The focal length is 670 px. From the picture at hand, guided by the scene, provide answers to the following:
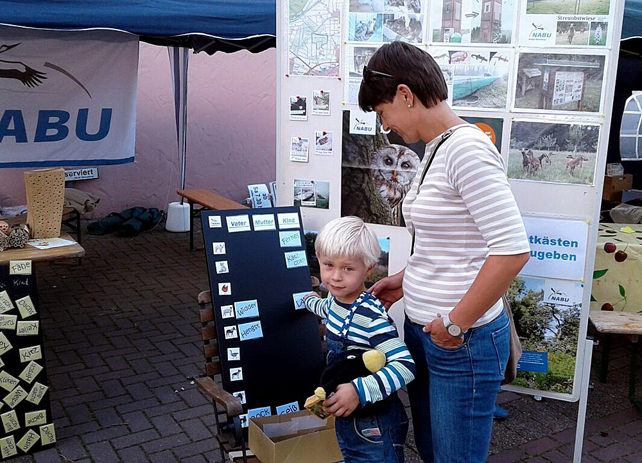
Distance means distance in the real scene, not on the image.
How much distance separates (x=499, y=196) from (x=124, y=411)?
2993 millimetres

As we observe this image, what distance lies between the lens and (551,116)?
3223 millimetres

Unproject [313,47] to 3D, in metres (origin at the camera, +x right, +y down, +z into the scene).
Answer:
(-0.04, -0.94, 3.42)

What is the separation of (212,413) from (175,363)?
33.1 inches

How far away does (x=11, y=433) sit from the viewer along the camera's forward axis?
11.2 feet

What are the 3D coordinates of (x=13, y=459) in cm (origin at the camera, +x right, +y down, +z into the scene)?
(-159, 117, 345)

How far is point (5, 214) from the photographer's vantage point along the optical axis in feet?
24.9

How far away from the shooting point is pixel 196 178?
31.4 feet

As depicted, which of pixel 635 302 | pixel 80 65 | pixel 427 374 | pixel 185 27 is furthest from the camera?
pixel 80 65

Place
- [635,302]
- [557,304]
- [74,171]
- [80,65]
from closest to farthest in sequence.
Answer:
1. [557,304]
2. [635,302]
3. [80,65]
4. [74,171]

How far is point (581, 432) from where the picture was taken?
10.7ft

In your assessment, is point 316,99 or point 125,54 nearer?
point 316,99

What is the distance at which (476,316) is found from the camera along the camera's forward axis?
1798 millimetres

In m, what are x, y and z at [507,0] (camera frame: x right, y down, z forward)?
(0.88, -1.09, 3.14)

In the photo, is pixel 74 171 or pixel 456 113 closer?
pixel 456 113

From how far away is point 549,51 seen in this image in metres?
3.14

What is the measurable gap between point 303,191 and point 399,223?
542mm

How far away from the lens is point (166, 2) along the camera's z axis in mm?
5148

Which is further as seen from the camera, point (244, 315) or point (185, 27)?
point (185, 27)

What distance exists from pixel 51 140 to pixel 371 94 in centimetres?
514

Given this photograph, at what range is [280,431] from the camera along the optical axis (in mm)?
2723

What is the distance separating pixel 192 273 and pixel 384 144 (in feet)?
12.7

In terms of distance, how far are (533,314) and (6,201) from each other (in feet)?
22.2
